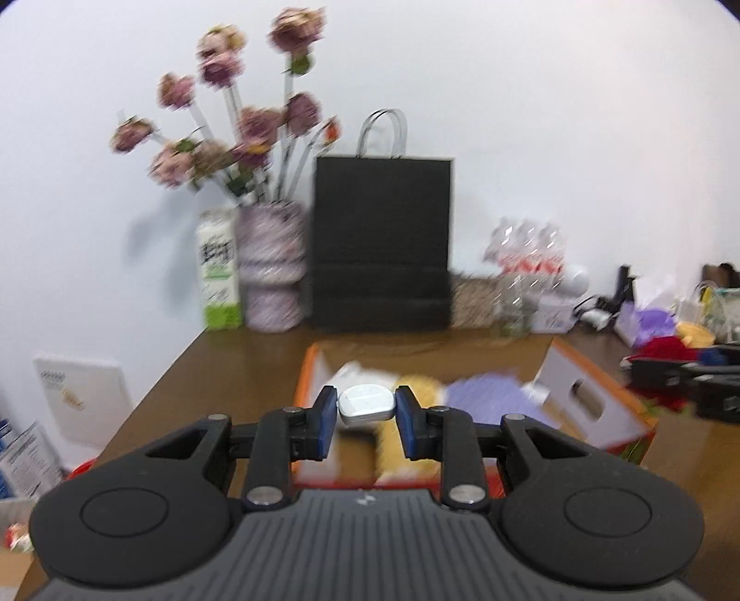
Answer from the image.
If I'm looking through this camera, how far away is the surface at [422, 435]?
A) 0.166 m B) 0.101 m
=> B
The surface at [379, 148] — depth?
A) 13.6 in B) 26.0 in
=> B
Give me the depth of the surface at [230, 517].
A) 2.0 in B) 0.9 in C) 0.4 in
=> A
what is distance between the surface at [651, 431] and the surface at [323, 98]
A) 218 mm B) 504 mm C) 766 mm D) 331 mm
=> C
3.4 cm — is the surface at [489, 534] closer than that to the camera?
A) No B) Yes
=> A
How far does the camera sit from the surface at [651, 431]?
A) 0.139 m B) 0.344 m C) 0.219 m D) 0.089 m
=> C
